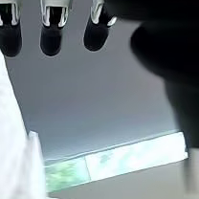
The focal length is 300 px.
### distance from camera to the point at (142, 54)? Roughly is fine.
Looks like 8 centimetres.

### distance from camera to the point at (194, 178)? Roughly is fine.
Looks like 9 centimetres.

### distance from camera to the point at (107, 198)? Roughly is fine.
Looks like 181 centimetres.

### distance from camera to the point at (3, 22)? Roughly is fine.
Looks like 17 centimetres.

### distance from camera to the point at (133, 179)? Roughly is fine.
Looks like 196 centimetres.

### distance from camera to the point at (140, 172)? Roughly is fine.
Looks like 202 centimetres.

